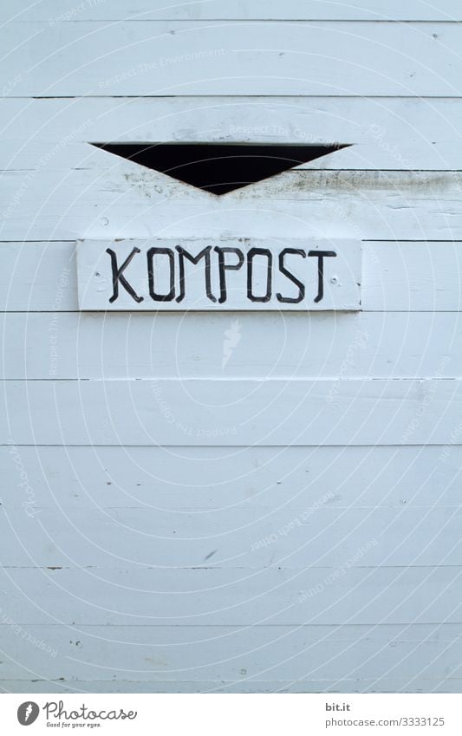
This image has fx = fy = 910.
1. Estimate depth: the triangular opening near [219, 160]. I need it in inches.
51.1 inches
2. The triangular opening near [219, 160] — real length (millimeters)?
360 millimeters
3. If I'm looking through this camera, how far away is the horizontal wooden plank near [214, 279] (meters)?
1.302 meters
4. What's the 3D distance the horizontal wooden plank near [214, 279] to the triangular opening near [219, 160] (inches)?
6.6 inches
